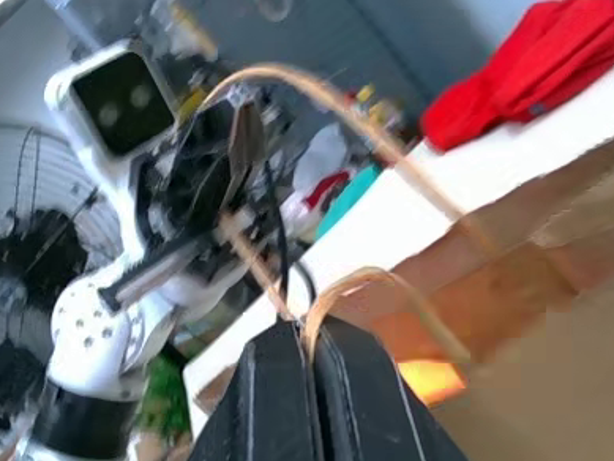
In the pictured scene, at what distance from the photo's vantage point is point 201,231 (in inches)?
9.73

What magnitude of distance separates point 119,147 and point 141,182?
1.9 cm

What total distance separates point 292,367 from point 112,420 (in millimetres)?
283

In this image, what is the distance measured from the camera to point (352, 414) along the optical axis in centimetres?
6.8

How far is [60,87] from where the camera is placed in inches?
10.62

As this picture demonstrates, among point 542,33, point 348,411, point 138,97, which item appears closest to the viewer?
point 348,411

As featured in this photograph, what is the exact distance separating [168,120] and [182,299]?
0.298 ft

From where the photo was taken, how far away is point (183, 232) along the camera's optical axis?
24.8 cm

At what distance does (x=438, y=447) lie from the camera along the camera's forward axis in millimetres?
67

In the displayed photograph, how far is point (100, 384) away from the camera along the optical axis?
1.038ft

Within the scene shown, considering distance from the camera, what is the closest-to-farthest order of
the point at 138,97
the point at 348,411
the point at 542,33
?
1. the point at 348,411
2. the point at 138,97
3. the point at 542,33

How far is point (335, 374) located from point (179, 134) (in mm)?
223

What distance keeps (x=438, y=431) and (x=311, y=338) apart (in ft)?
0.072

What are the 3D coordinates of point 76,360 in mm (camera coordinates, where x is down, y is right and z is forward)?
(67, -119, 314)

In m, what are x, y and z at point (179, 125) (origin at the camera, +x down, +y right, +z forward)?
(-0.048, -0.059, 0.290)

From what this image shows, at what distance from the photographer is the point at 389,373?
7.6 cm

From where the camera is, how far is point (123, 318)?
31.8 cm

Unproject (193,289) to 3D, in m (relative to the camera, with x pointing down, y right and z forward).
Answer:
(0.030, -0.057, 0.313)

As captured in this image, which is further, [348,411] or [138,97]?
[138,97]

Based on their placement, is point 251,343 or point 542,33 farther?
point 542,33

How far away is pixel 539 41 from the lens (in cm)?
74.1

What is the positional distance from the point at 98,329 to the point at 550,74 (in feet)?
1.822
